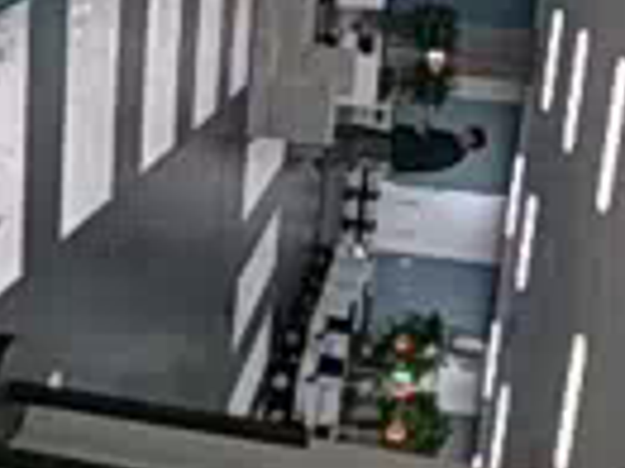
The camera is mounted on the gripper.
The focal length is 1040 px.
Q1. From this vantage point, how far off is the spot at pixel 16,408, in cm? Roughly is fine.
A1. 303 centimetres

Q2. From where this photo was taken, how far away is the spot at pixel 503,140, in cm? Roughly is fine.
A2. 1374 centimetres

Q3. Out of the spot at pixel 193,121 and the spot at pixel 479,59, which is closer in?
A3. the spot at pixel 193,121

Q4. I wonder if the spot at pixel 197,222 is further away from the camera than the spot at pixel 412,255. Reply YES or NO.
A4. NO

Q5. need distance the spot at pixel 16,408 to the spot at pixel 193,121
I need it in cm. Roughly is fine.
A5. 235 centimetres

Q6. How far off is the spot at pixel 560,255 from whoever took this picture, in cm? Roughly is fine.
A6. 1030 centimetres

